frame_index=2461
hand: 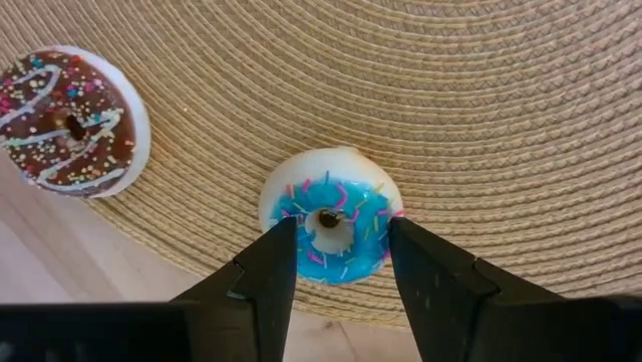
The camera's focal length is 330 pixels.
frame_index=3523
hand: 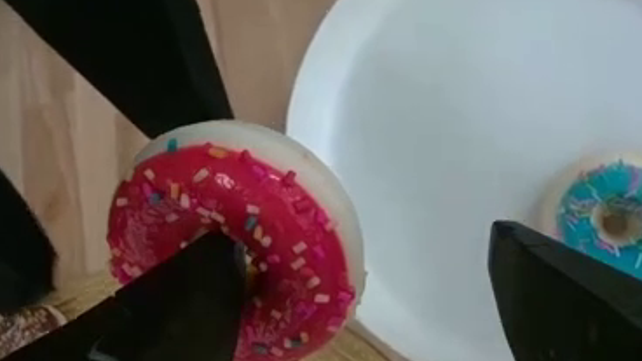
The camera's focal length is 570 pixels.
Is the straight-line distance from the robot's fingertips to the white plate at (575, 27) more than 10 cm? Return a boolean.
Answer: True
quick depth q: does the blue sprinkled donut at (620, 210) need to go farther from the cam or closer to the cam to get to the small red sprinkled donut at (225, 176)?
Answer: closer
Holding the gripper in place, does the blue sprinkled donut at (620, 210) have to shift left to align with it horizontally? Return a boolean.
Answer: True
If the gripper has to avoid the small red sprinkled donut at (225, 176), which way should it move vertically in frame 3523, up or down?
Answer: down
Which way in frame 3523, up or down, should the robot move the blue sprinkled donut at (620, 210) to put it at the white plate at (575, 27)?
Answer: up
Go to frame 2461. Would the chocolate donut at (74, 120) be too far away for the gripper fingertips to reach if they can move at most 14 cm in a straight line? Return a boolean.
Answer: False
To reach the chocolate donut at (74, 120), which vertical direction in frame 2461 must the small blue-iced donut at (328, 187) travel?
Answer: up
